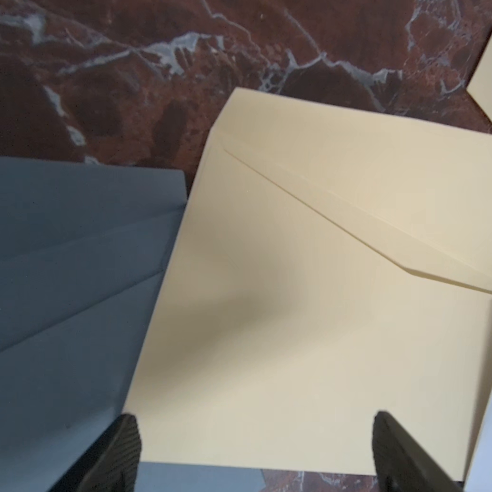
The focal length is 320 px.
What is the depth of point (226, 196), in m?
0.119
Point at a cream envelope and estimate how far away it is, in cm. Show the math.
Position in the image: (365, 253)
Opposite edges: (320, 470), (381, 115)
Size in the image = √((381 − 320)² + (470 − 115)²) = 360 px
True size ≈ 15.0 cm
Depth = focal length × true size / size in the image = 320 × 15.0 / 360 = 13.3 cm
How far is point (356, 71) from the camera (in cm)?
14.2
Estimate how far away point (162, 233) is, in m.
0.111
